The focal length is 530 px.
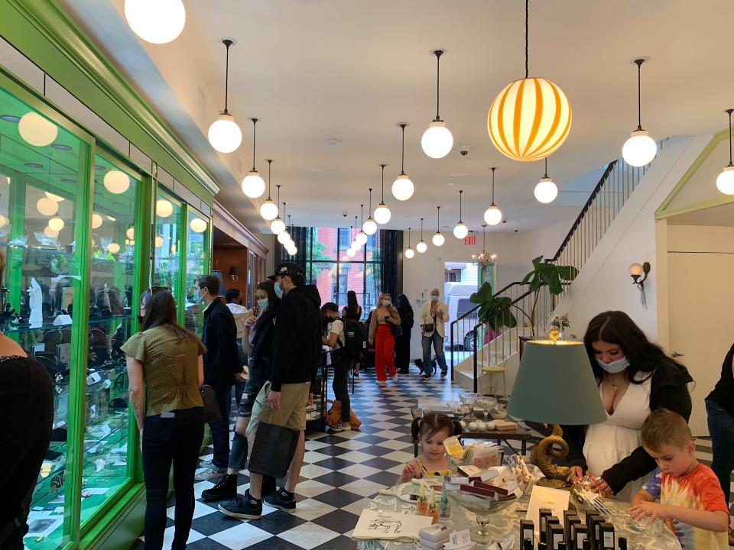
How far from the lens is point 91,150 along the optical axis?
113 inches

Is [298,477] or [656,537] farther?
[298,477]

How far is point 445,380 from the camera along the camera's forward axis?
11.0 m

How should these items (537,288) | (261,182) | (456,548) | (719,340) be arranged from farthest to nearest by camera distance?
(537,288) > (719,340) > (261,182) > (456,548)

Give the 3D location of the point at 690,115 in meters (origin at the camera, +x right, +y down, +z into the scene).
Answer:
(3.35, -1.65, 5.50)

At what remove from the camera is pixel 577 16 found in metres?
3.55

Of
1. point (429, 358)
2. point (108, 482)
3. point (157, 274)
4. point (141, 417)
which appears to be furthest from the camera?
point (429, 358)

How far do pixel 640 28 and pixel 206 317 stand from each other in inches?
158

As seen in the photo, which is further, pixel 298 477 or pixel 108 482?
pixel 298 477

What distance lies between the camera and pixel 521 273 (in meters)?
16.0

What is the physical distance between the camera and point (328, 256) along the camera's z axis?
16.0 meters

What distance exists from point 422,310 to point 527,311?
2.44m

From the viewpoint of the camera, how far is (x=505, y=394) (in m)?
9.53

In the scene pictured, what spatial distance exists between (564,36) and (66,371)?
3.87m

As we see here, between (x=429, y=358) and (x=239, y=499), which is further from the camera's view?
(x=429, y=358)

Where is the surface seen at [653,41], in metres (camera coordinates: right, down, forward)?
(2.11, -1.72, 3.91)

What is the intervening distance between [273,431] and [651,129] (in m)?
5.18

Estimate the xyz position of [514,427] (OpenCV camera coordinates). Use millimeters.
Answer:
(1164, 1200, 4184)

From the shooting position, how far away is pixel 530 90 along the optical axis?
2.81 metres

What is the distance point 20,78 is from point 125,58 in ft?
4.05

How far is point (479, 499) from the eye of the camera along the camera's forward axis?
7.27 feet

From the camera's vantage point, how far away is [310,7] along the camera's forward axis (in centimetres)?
347

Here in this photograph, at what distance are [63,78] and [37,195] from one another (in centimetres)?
57
